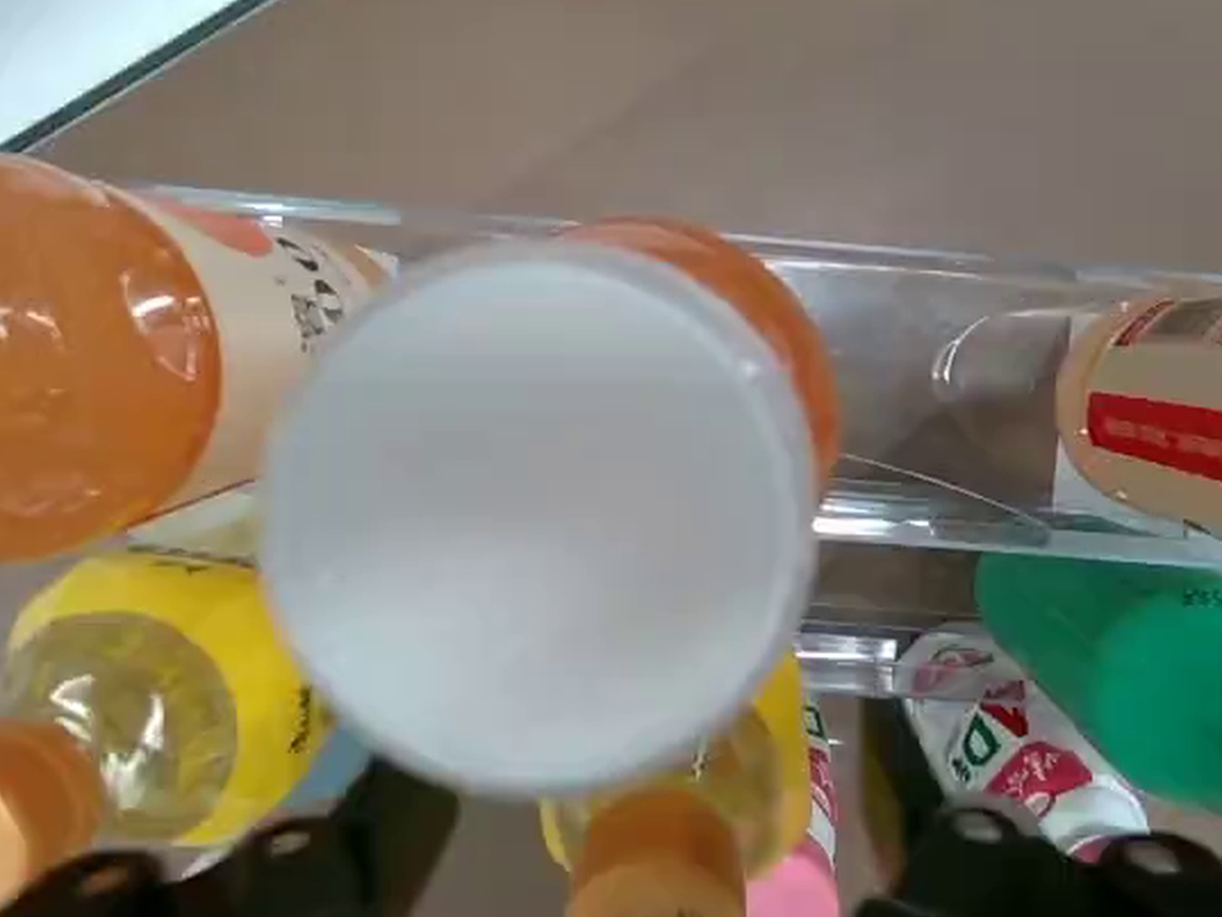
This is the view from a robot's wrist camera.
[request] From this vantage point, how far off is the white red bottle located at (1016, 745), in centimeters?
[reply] 32.5 cm or so.
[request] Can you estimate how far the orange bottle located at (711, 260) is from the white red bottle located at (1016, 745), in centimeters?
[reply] I'd say 25.2 cm.
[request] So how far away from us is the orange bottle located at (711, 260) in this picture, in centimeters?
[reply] 15.7 cm from the camera.
